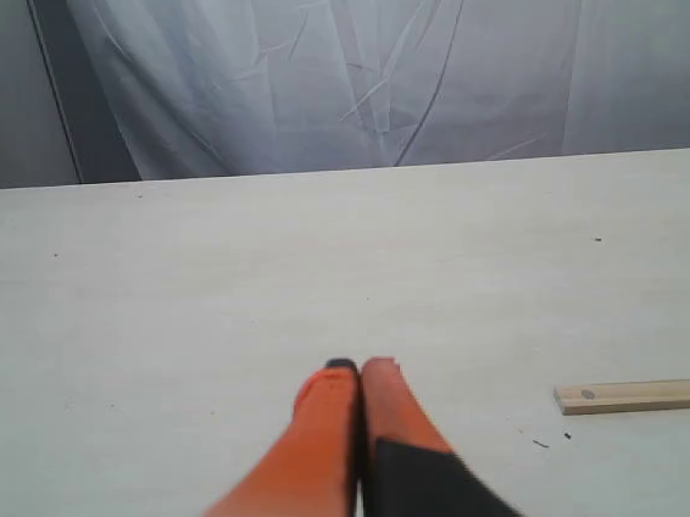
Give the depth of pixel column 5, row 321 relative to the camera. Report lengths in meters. 0.47
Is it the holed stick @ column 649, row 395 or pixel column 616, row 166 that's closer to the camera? holed stick @ column 649, row 395
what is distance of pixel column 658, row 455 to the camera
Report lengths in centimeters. 33
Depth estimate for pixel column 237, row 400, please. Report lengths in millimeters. 384
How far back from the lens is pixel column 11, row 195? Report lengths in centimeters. 66
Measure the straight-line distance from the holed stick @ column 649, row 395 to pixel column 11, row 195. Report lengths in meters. 0.64
